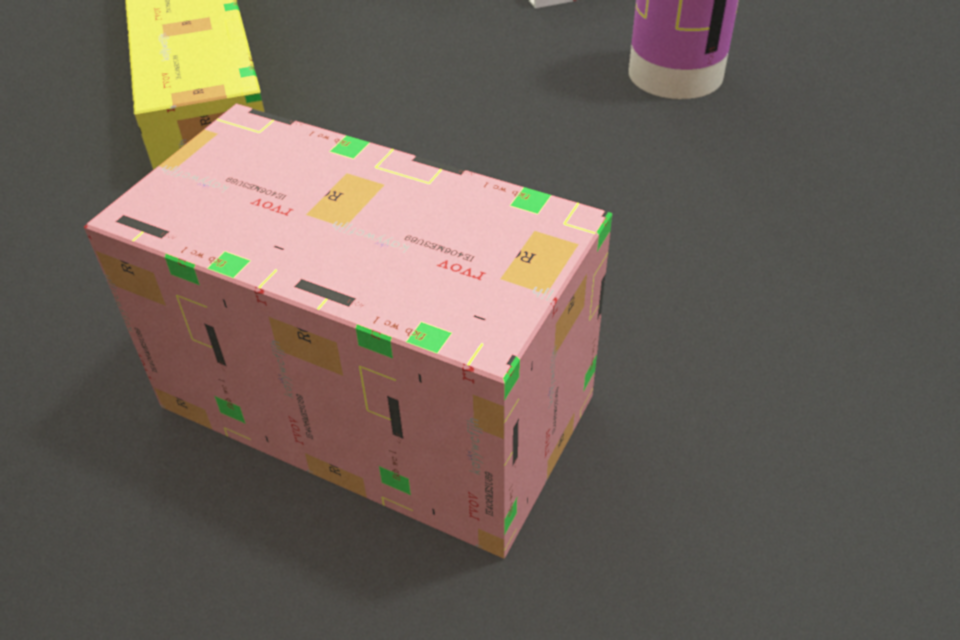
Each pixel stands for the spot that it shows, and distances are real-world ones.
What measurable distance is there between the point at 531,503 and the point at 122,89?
302 millimetres

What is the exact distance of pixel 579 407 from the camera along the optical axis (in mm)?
283

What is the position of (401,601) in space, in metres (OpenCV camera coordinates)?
(-0.021, 0.077, 0.247)

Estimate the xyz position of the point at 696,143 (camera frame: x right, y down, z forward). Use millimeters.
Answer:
(94, -77, 395)

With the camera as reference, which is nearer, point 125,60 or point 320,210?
point 320,210

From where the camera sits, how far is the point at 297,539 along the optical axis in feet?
0.858

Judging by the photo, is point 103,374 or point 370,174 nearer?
point 370,174

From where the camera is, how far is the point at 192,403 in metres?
0.283

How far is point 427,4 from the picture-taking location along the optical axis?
489mm

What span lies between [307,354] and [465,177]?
0.066 metres

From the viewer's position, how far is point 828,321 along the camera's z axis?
318 mm

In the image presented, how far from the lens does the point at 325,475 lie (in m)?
0.273

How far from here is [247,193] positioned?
249 millimetres

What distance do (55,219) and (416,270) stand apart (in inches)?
8.34

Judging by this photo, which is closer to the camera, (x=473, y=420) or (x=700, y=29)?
(x=473, y=420)

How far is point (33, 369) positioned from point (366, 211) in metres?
0.147

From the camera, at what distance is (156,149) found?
0.368 m

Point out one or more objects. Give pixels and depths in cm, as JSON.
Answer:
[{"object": "box", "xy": [364, 314], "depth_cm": 21.5}]
